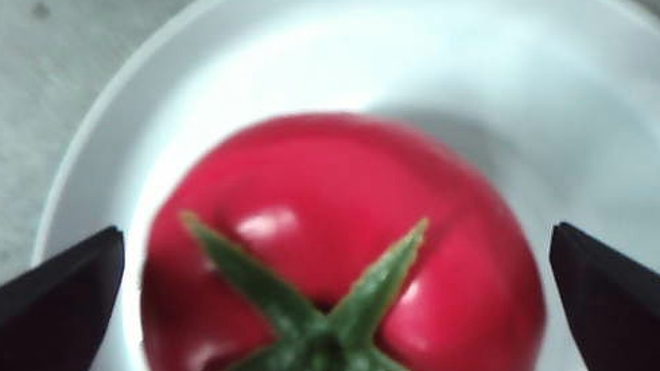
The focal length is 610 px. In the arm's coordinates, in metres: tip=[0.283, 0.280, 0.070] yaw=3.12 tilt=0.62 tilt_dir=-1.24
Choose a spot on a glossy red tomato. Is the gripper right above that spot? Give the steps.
Glossy red tomato: pixel (341, 248)
Spot straight below the gripper: (342, 244)
Error right in the image ≈ 0.006 m
Error up in the image ≈ 0.000 m
Image right, in the arm's axes = (cos(yaw), sin(yaw)) = (cos(3.12), sin(3.12)) = (-1.000, 0.022)
Image up, in the arm's axes = (-sin(yaw), cos(yaw)) = (-0.022, -1.000)
Move = error right × image right + error up × image up = 0.006 × (-1.000, 0.022) + 0.000 × (-0.022, -1.000) = (-0.006, 0.000) m
Goal = tip + move = (0.283, 0.280) + (-0.006, 0.000) = (0.277, 0.280) m
Length of the move = √((-0.006)² + 0.000²) = 0.006 m
Lined up (within 0.02 m)? 0.006 < 0.02, so yes
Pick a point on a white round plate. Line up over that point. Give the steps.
White round plate: pixel (435, 34)
Spot straight below the gripper: (342, 244)
Error right in the image ≈ 0.018 m
Error up in the image ≈ 0.054 m
Image right, in the arm's axes = (cos(yaw), sin(yaw)) = (cos(3.12), sin(3.12)) = (-1.000, 0.022)
Image up, in the arm's axes = (-sin(yaw), cos(yaw)) = (-0.022, -1.000)
Move = error right × image right + error up × image up = 0.018 × (-1.000, 0.022) + 0.054 × (-0.022, -1.000) = (-0.019, -0.054) m
Goal = tip + move = (0.283, 0.280) + (-0.019, -0.054) = (0.264, 0.226) m
Length of the move = √((-0.019)² + (-0.054)²) = 0.057 m
Lined up already (within 0.02 m)? 0.057 ≥ 0.02, so no
